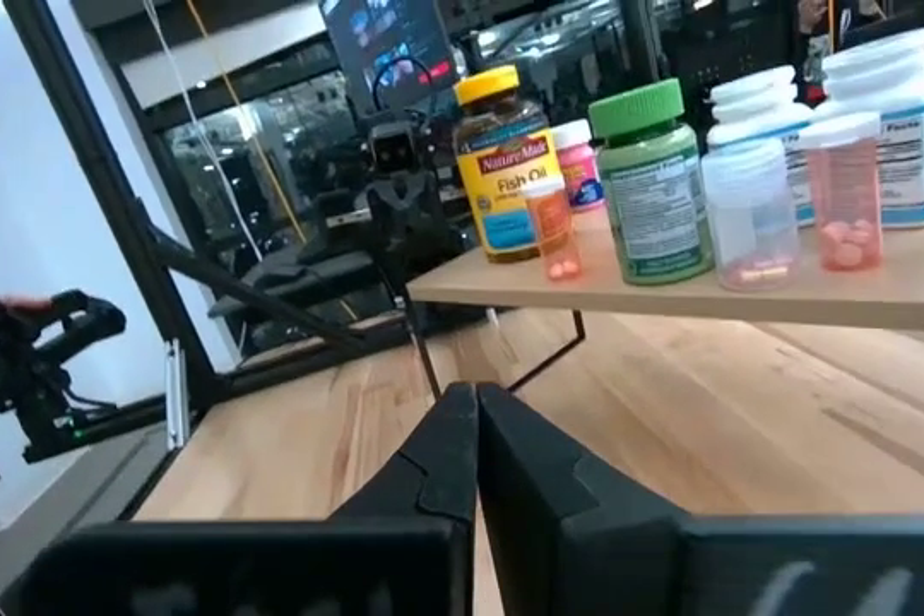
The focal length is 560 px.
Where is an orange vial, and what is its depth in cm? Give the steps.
Position in the image: (837, 142)
Edge pixels: (839, 117), (842, 269)
Size in the image = √((842 - 839)² + (269 - 117)²) = 152 px
Real size ≈ 6.3 cm
Distance from the camera = focal length · real size / size in the image = 560 · 6.3 / 152 = 23.2 cm
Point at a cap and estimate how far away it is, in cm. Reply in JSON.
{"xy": [647, 105], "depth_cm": 26.6}
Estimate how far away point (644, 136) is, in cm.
27.3
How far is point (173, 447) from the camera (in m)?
0.68
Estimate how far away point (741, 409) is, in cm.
40.4
